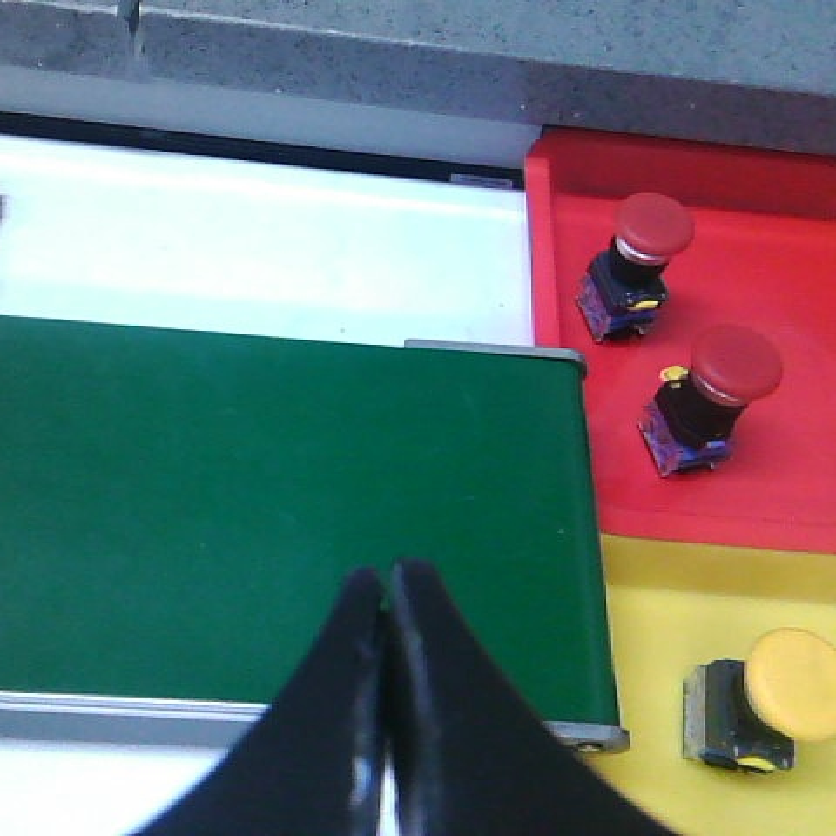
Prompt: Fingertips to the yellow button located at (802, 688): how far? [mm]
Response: It measures 228 millimeters.

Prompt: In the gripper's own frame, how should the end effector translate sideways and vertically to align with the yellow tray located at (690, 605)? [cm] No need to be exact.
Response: Aligning the claw with the yellow tray located at (690, 605) in the gripper's own frame takes 13 centimeters to the right and 15 centimeters down.

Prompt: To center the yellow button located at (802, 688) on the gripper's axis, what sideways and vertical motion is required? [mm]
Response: Go 135 millimeters to the right and 121 millimeters down.

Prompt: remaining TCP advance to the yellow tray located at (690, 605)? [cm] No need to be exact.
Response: Close to 23 centimeters.

